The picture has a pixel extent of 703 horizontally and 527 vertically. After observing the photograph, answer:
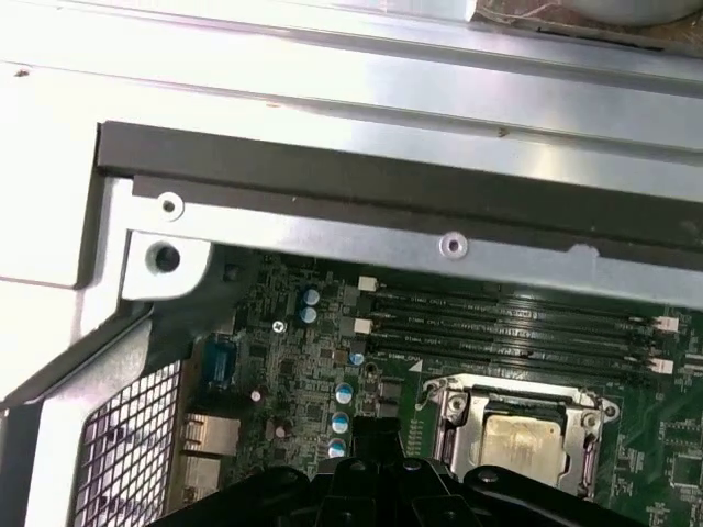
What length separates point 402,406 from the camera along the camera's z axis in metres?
0.223

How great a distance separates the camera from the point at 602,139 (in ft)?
0.822

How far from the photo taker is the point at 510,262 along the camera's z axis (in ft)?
0.250

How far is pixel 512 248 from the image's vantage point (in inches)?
2.99

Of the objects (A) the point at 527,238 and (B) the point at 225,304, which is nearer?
(A) the point at 527,238

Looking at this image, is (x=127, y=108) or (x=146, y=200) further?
(x=127, y=108)

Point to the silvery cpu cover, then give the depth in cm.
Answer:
(468,433), 21.7 cm

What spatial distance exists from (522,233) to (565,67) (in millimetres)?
227

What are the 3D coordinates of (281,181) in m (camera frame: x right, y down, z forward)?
(-0.011, -0.015, 0.075)

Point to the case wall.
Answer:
[361,186]

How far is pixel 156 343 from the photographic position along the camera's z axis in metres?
0.103

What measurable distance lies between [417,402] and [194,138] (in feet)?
0.607

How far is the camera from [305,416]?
0.223 m

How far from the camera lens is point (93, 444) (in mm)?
125

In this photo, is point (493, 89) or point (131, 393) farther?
point (493, 89)

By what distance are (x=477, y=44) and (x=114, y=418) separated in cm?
25.8

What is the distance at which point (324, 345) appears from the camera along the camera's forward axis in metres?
0.224

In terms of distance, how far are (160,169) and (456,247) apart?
0.174 feet

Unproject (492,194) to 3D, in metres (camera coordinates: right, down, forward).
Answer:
(0.025, -0.013, 0.075)
